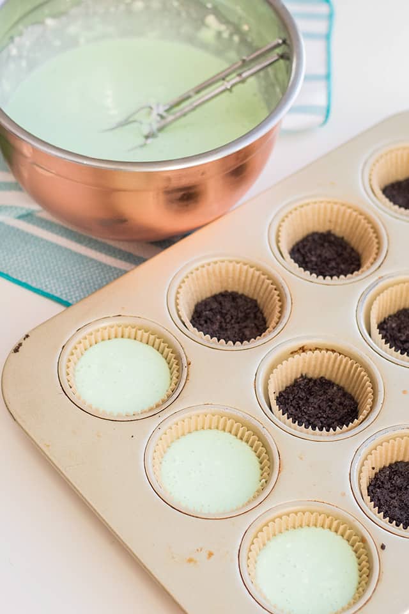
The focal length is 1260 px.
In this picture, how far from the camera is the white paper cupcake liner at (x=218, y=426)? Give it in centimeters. Measured from the camera, the white paper cupcake liner at (x=218, y=426) is 69.5 cm away.
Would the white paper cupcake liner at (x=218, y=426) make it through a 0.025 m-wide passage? no
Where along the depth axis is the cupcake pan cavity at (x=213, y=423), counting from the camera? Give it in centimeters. From the viewpoint of this photo, the cupcake pan cavity at (x=213, y=423) is 69.3 cm away.
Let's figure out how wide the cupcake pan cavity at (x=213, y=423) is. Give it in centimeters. To fit around the cupcake pan cavity at (x=213, y=423), the fingers should spread 7.0 cm.
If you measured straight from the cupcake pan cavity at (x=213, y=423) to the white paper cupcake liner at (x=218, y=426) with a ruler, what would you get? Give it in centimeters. The distance from the cupcake pan cavity at (x=213, y=423) to the white paper cupcake liner at (x=218, y=426) is 0.4 cm.
